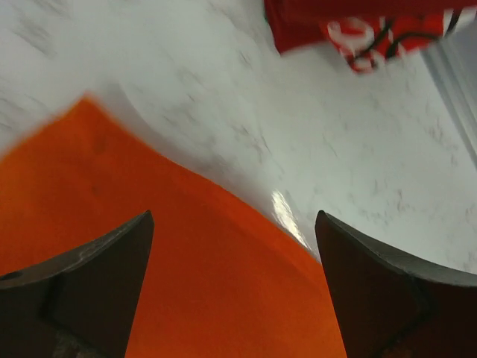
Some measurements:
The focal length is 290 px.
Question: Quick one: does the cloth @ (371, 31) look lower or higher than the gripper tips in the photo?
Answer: Higher

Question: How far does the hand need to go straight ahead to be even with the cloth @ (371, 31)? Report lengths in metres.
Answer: About 0.186 metres

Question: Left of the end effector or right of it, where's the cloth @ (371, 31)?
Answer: Right

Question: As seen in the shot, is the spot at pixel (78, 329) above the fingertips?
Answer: No

